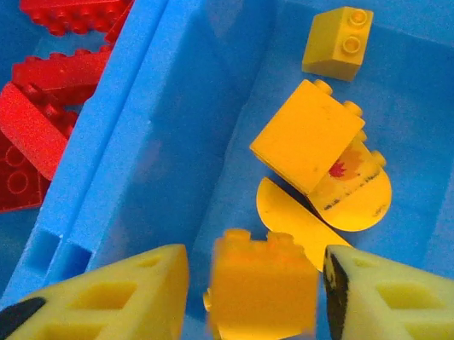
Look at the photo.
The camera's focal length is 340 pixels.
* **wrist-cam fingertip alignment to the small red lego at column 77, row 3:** 105 mm left, 56 mm up
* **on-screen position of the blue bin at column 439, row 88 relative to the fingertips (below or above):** above
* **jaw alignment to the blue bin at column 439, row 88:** 109 mm right, 11 mm up
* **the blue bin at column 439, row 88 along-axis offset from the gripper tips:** 122 mm
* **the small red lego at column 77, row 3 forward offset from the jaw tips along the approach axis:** 144 mm
